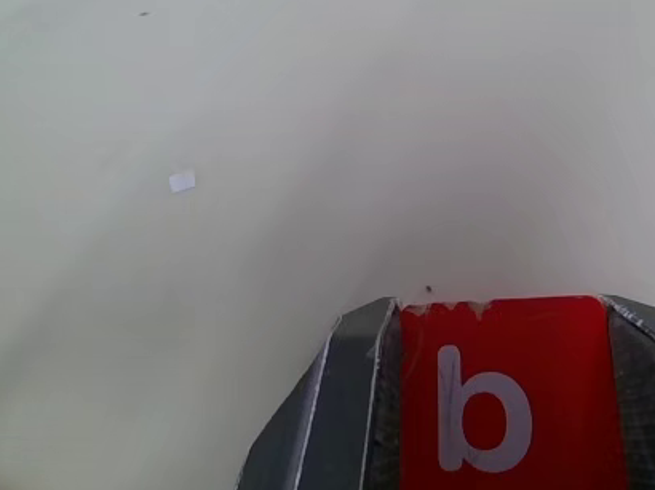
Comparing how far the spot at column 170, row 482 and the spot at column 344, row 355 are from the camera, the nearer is the spot at column 344, row 355.
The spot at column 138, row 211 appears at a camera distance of 14.1 cm.
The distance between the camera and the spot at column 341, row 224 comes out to 12.8 cm.
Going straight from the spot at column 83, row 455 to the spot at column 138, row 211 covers 5.4 cm.
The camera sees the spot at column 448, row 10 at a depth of 16.3 cm.
